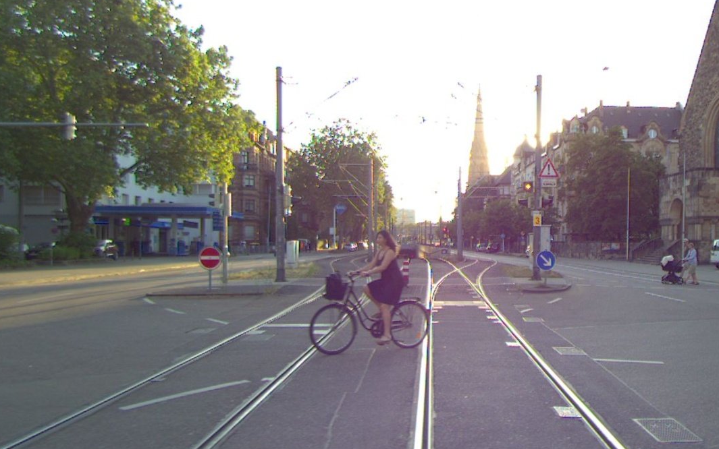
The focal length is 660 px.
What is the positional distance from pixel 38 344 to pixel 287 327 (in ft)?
11.6

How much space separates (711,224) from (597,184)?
15209mm

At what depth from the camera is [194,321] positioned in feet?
41.6

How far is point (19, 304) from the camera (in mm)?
18023

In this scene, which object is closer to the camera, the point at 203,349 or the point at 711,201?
the point at 203,349

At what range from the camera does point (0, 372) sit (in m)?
8.49

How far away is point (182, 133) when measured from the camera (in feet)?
175

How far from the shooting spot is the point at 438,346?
9282 millimetres

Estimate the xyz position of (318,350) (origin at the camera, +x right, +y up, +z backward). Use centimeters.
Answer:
(-53, -165, -923)

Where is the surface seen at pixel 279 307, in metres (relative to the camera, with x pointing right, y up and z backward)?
(-1.69, -1.75, -15.15)

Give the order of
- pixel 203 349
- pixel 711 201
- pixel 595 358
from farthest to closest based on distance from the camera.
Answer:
pixel 711 201 → pixel 203 349 → pixel 595 358

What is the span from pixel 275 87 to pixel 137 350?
16533mm

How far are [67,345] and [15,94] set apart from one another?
36589 mm

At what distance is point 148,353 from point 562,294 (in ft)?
37.2

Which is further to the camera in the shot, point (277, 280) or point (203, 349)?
point (277, 280)

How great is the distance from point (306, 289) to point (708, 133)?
145 feet

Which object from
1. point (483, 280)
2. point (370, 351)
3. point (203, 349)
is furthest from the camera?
point (483, 280)

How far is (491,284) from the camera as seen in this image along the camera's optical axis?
20551mm

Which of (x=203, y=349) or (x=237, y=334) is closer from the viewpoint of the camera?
(x=203, y=349)

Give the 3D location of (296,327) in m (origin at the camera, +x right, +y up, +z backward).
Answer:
(-1.01, -1.66, -11.42)

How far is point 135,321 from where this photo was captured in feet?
42.7

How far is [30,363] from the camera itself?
889cm

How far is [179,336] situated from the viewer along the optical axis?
10796 mm
